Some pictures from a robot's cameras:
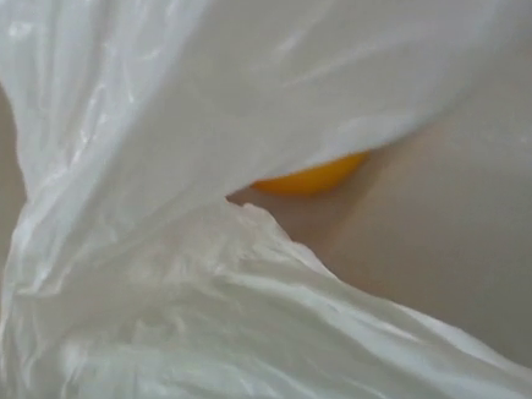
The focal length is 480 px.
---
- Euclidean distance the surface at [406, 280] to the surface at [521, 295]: 4.0 cm
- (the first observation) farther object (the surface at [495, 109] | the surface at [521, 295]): the surface at [495, 109]
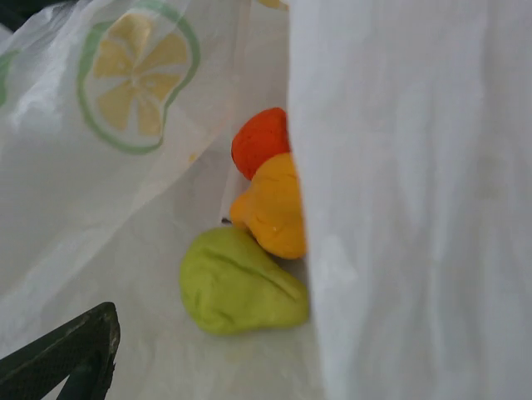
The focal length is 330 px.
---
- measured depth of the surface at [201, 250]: 20.6 cm
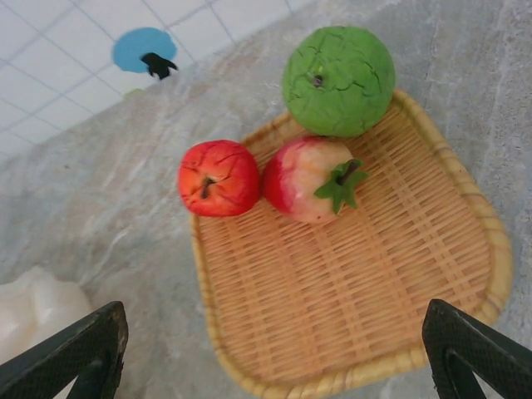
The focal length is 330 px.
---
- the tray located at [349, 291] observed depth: 21.0 cm
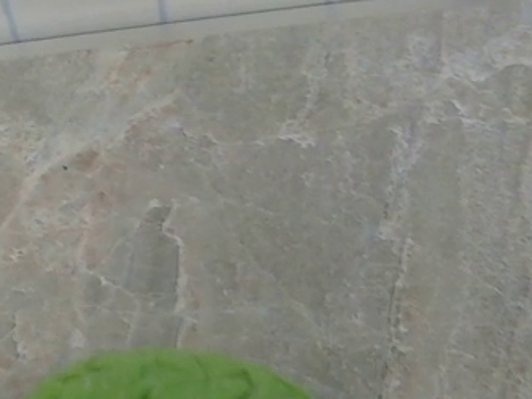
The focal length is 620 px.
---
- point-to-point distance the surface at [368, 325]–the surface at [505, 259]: 4.8 cm
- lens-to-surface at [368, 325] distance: 18.4 cm
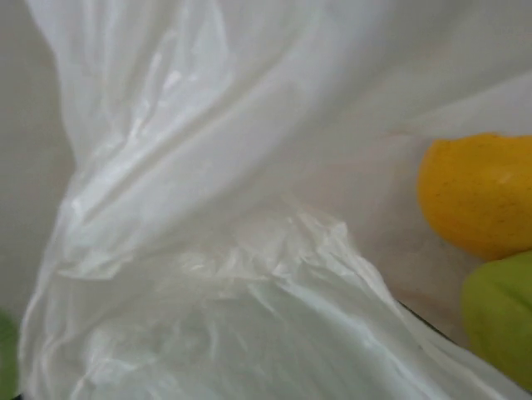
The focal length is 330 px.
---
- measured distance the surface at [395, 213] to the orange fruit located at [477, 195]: 9.2 cm
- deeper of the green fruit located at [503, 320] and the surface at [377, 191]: the surface at [377, 191]
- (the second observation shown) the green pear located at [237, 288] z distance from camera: 19.1 cm
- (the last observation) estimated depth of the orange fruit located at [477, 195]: 13.4 cm
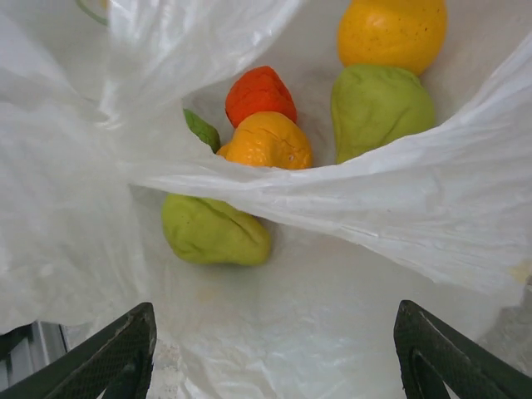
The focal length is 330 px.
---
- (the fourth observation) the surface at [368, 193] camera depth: 20.4 cm
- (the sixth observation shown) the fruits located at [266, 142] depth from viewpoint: 22.5 cm
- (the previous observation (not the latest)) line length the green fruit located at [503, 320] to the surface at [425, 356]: 5.8 cm
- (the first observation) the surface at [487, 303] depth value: 17.2 cm
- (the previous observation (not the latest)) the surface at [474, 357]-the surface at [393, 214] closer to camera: the surface at [474, 357]
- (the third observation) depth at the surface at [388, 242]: 21.0 cm
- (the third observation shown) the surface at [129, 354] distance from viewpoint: 29.3 cm
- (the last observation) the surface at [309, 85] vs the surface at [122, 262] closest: the surface at [122, 262]
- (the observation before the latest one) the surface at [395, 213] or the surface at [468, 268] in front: the surface at [468, 268]
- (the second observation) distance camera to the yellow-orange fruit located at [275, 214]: 19.9 cm
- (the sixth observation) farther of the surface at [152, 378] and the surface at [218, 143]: the surface at [218, 143]
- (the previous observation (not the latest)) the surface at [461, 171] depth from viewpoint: 13.8 cm
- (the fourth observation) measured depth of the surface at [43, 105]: 21.1 cm
